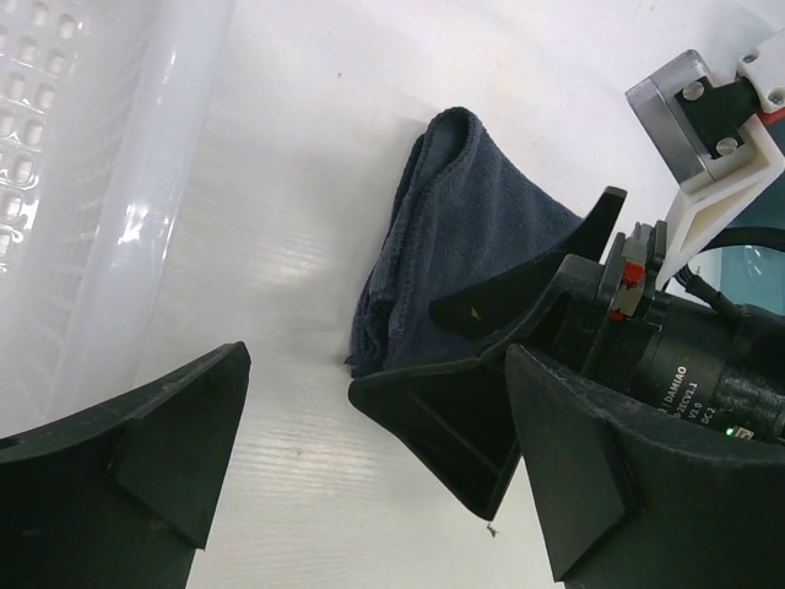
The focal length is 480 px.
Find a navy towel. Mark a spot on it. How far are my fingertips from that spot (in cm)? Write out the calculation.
Where the fingertips would meet: at (377, 353), depth ≈ 14.9 cm
Navy towel: at (470, 217), depth ≈ 27.6 cm
Ahead = object depth − fingertip depth = 27.6 − 14.9 = 12.7 cm
Right of the fingertips ≈ 4.9 cm
Down from the fingertips ≈ -6.4 cm
Distance = √(ahead² + right² + down²) = √(12.7² + 4.9² + (-6.4)²) = 15.0 cm
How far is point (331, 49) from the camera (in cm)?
25.7
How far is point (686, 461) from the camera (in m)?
0.061
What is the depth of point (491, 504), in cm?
17.5
